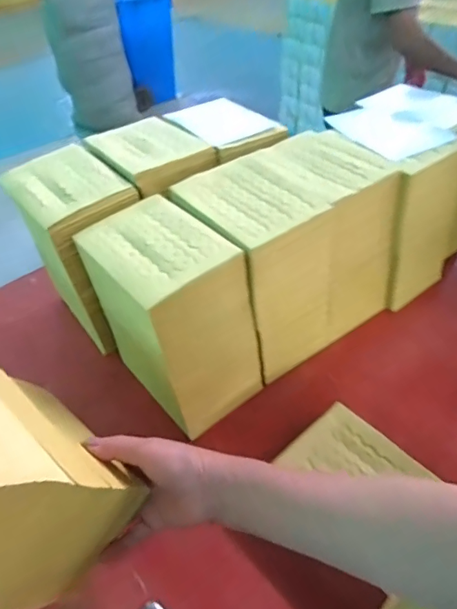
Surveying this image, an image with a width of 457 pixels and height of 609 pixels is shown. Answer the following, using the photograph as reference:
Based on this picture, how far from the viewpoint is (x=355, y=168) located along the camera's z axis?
0.549 metres

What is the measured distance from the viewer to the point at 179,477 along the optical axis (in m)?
0.381

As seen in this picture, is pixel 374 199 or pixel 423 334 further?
pixel 423 334

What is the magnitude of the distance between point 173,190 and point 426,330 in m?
0.411

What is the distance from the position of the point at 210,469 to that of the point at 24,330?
421 millimetres

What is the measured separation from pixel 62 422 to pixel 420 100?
68.8cm

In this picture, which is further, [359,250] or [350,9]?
[350,9]

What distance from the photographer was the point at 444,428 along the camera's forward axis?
0.534 metres

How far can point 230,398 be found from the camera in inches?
21.99

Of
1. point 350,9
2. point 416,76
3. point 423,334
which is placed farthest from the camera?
point 416,76

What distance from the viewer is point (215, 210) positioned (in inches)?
19.94

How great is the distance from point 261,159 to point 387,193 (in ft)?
0.529

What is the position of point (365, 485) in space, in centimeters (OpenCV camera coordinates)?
(10.5, 14.0, 35.3)

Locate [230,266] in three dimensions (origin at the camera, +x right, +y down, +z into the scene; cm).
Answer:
(0.2, -3.8, 45.8)

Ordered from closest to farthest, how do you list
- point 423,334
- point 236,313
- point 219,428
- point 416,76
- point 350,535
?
1. point 350,535
2. point 236,313
3. point 219,428
4. point 423,334
5. point 416,76

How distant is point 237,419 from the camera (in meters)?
0.582

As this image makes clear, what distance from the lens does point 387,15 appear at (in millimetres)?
1373

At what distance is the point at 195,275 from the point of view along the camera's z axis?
0.441 meters

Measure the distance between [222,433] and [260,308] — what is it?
16.3 centimetres

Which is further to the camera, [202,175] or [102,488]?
[202,175]

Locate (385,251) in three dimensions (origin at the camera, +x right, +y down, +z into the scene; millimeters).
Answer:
(210, -71, 610)

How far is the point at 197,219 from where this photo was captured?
0.497 metres

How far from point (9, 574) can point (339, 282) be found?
454mm
